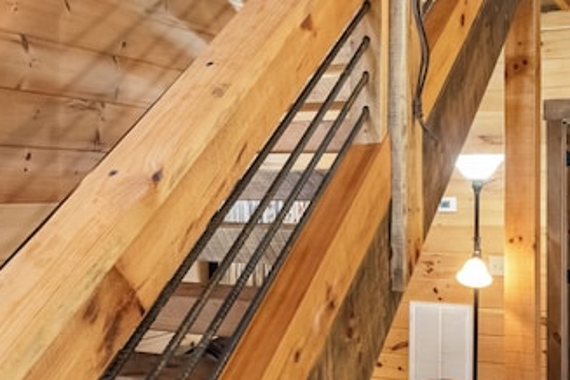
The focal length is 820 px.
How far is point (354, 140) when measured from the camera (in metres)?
1.76

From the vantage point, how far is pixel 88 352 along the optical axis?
841 millimetres

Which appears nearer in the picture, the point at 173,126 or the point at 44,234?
the point at 44,234

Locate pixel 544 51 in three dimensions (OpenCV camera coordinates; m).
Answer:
(1.59, -0.85, 5.03)

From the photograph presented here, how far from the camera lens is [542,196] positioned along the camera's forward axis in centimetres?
508

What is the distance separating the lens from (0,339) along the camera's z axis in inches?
29.0

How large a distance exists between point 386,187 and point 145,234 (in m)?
0.90

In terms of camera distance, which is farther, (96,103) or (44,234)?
(96,103)

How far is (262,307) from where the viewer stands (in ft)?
4.63

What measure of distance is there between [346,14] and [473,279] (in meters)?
2.95

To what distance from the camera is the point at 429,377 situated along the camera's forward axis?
199 inches

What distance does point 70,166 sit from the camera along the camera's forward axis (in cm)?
239

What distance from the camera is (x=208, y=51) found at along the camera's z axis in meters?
1.17

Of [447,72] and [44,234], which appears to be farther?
[447,72]

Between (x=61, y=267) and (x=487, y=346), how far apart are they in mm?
4545

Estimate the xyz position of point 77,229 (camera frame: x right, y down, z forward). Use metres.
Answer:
(-0.21, 0.04, 0.84)

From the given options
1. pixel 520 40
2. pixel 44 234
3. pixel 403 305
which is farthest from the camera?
pixel 403 305

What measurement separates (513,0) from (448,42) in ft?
3.78

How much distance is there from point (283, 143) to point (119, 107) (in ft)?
1.88

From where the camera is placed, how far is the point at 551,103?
5010 millimetres

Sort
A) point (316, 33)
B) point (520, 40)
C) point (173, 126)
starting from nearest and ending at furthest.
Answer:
point (173, 126)
point (316, 33)
point (520, 40)

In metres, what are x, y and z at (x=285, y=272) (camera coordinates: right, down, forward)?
(0.00, 0.15, 1.47)

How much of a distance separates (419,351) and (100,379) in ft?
14.4
